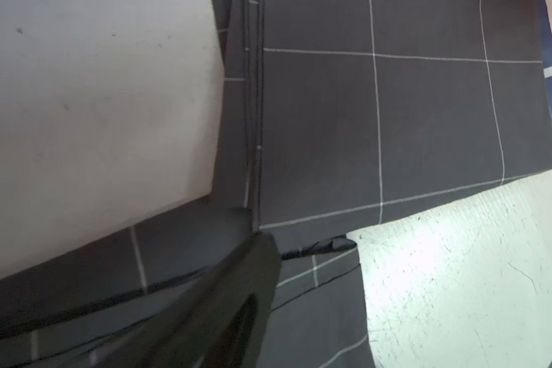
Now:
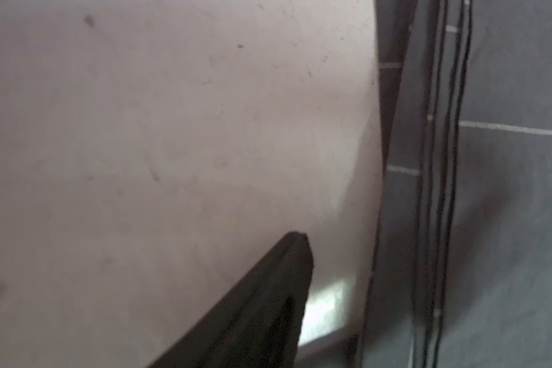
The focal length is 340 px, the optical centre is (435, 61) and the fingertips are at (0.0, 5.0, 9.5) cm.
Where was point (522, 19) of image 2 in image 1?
out of view
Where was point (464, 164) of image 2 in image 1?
[269, 71]
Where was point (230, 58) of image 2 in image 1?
[107, 42]
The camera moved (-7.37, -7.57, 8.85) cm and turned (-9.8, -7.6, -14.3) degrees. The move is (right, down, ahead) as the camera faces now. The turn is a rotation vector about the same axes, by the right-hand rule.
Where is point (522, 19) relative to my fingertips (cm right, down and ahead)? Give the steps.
Match in image 1: out of view, so can't triangulate
Depth ≈ 11.2 cm
Right of the camera = (x - centre x) · depth / focal length = (522 - 435) · 11.2 / 340 = 2.9 cm
Down from the camera = (y - centre y) · depth / focal length = (19 - 61) · 11.2 / 340 = -1.4 cm
Offset = (right, down, depth) - fingertips = (2.9, -1.4, 11.2) - (0.0, 5.0, 9.5) = (2.9, -6.4, 1.7) cm
Between the fingers? no
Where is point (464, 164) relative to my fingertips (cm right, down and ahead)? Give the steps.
Match in image 1: (269, 71)
Lens distortion: small
With the camera's turn undone = (269, 71) rotated by (9.8, 7.6, 14.3) degrees = (328, -21)
Parallax in y = -21 - 164 = -185 px
Pixels from centre = -21 - 61 = -82 px
Depth = (focal length · move down - pixels from centre · move ahead) / parallax = (340 · (-7.57) - (-82) · 8.85) / (-185) = (-2573.8 - (-725.7)) / (-185) = -1848.1 / (-185) = 10.0 cm
Right of the camera ≈ 0.9 cm
Down from the camera ≈ 2.8 cm
Offset = (right, down, depth) - fingertips = (0.9, 2.8, 10.0) - (0.0, 5.0, 9.5) = (0.9, -2.2, 0.5) cm
Between the fingers? maybe
